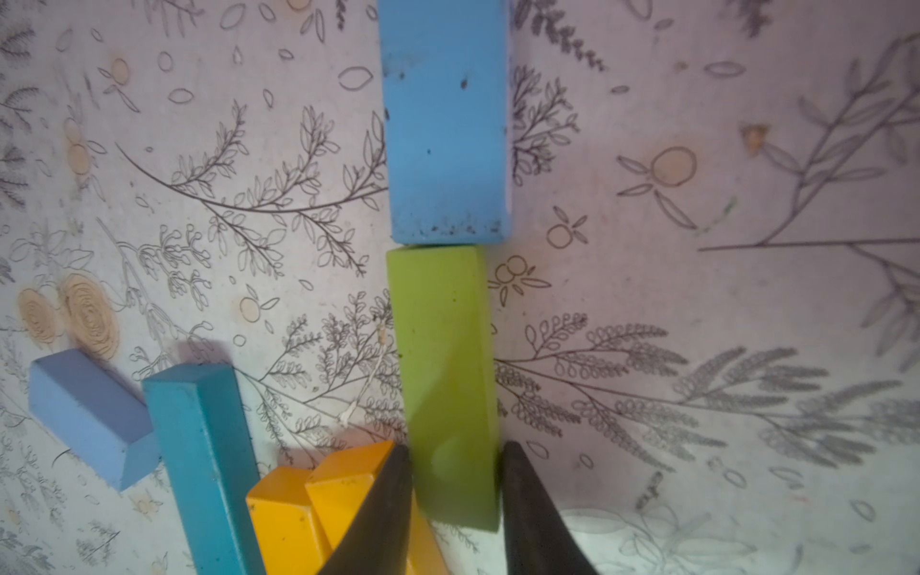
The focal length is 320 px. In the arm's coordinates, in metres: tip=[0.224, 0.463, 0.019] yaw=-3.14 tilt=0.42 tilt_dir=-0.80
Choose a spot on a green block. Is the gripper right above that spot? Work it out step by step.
Green block: pixel (439, 348)
Spot straight below the gripper: (456, 466)
Offset right in the picture ≈ -0.002 m
Offset up in the picture ≈ 0.036 m
Picture right, in the arm's axes = (cos(yaw), sin(yaw)) = (cos(-3.14), sin(-3.14)) = (-1.000, -0.002)
Picture up, in the arm's axes = (-sin(yaw), cos(yaw)) = (0.002, -1.000)
Move = offset right × picture right + offset up × picture up = -0.002 × (-1.000, -0.002) + 0.036 × (0.002, -1.000) = (0.002, -0.036) m
Target = tip + move = (0.224, 0.463) + (0.002, -0.036) = (0.226, 0.427) m
Length of the move = √(0.002² + (-0.036)²) = 0.036 m
Lined up (within 0.02 m)? 0.036 ≥ 0.02, so no
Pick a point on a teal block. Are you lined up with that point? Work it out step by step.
Teal block: pixel (199, 447)
Spot straight below the gripper: (456, 466)
Offset right in the picture ≈ -0.096 m
Offset up in the picture ≈ -0.011 m (as if seen from straight overhead; perspective puts the point's pixel above the landing spot)
Picture right, in the arm's axes = (cos(yaw), sin(yaw)) = (cos(-3.14), sin(-3.14)) = (-1.000, -0.002)
Picture up, in the arm's axes = (-sin(yaw), cos(yaw)) = (0.002, -1.000)
Move = offset right × picture right + offset up × picture up = -0.096 × (-1.000, -0.002) + (-0.011) × (0.002, -1.000) = (0.096, 0.011) m
Target = tip + move = (0.224, 0.463) + (0.096, 0.011) = (0.320, 0.474) m
Length of the move = √(0.096² + 0.011²) = 0.097 m
Lined up (within 0.02 m)? 0.097 ≥ 0.02, so no
